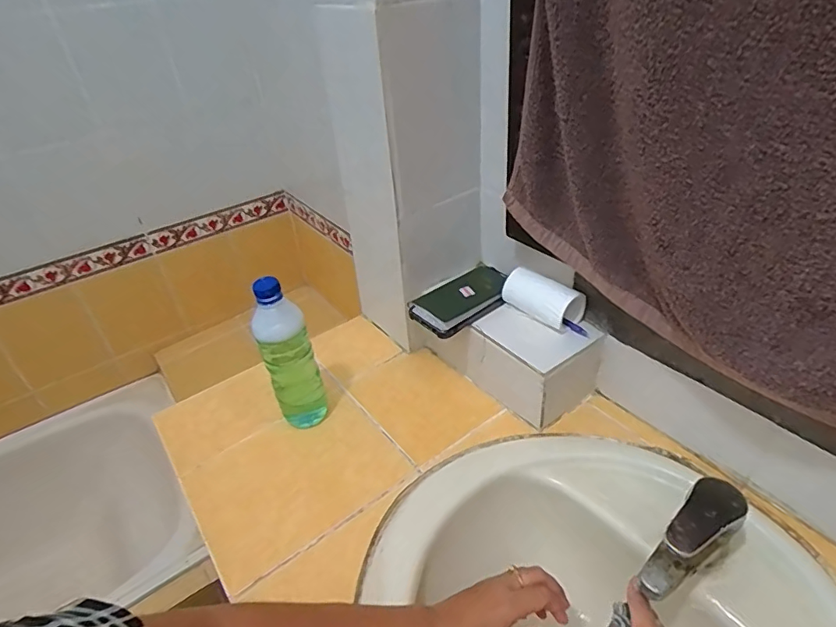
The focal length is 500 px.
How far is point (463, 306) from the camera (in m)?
0.72
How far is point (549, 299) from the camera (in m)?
0.67
